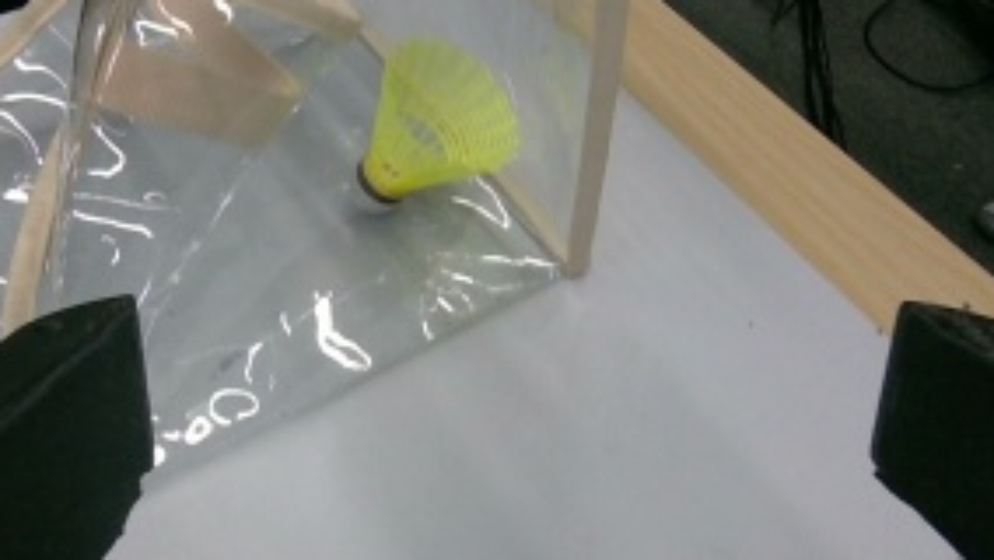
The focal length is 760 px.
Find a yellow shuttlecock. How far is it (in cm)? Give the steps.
Location: (442, 124)
Endpoints: (408, 40), (449, 184)
Size in the image = sqrt((449 - 408)**2 + (184 - 40)**2) = 150 px
Actual size ~ 6.4 cm
Depth = focal length * actual size / size in the image = 760 * 6.4 / 150 = 32.4 cm
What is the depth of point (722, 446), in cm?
31.1
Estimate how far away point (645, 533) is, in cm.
28.9
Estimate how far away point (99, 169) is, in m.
0.35
